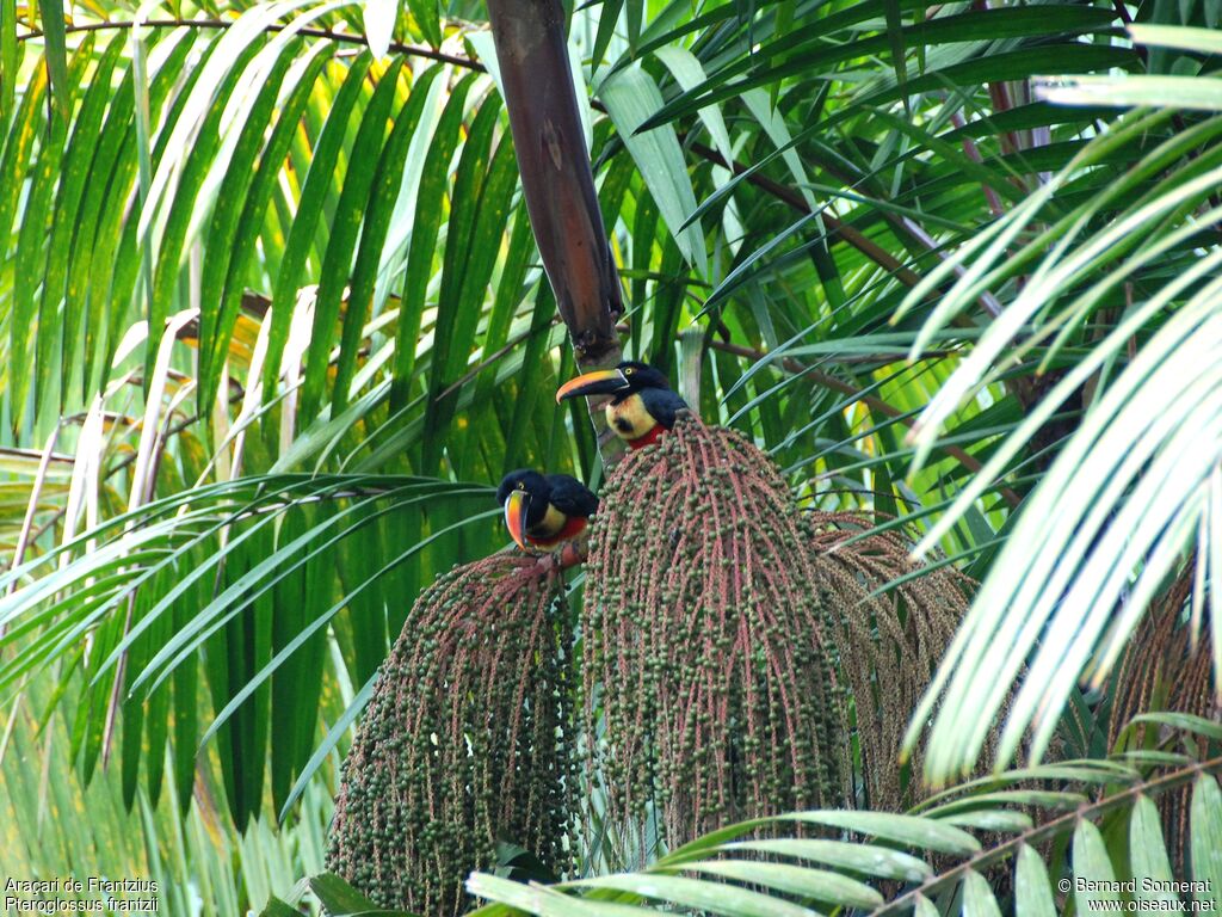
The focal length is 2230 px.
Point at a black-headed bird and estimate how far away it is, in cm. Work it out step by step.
Location: (630, 400)
Opposite edges: (569, 379), (677, 417)
Size in the image = √((677 − 569)² + (417 − 379)²) = 114 px
True size ≈ 19.8 cm
Depth = focal length × true size / size in the image = 2230 × 19.8 / 114 = 387.3 cm
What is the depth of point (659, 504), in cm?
295.4
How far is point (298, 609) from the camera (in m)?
3.935
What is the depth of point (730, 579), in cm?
289.4
